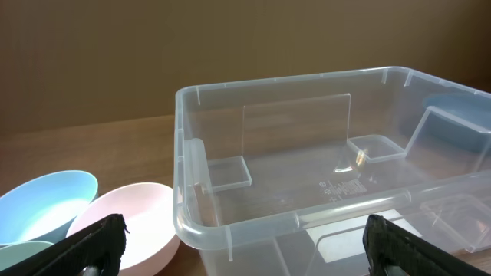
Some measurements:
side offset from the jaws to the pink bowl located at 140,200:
132 millimeters to the left
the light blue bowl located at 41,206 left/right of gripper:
left
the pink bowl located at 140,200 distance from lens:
311 millimeters
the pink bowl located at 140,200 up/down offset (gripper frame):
134 millimeters down
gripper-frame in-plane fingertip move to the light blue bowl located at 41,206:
276 millimeters to the left, 156 millimeters down
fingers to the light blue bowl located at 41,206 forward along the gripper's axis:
186 millimeters
